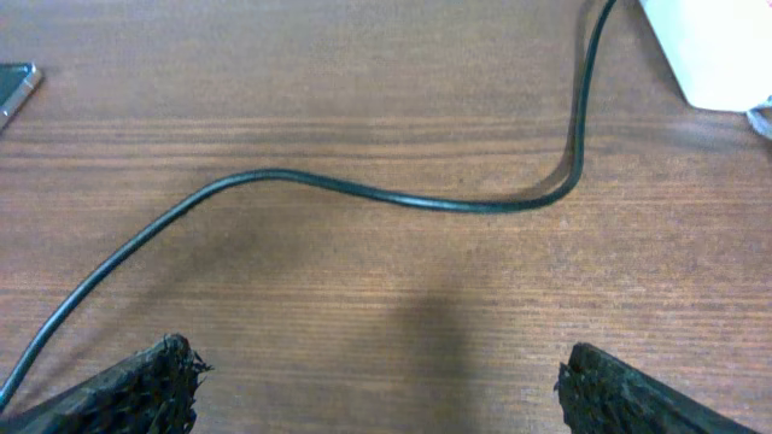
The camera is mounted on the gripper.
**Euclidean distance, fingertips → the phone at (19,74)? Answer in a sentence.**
Measured at the fingertips, my distance to the phone at (19,74) is 0.307 m.

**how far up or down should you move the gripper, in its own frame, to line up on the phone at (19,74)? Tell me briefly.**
The gripper should go 0.050 m up.

